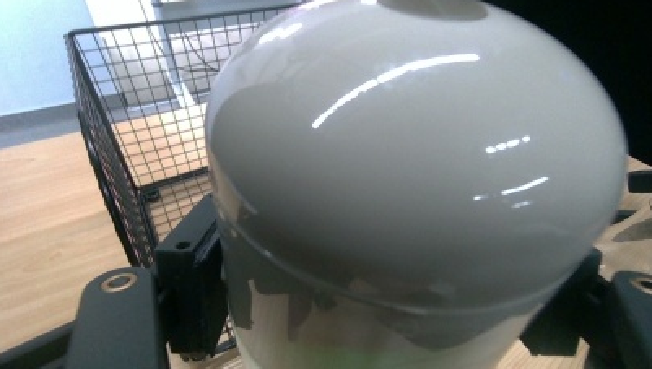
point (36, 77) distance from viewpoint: 1435 millimeters
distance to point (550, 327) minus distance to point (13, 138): -1362 millimeters
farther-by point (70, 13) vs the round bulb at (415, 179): 1348 millimeters
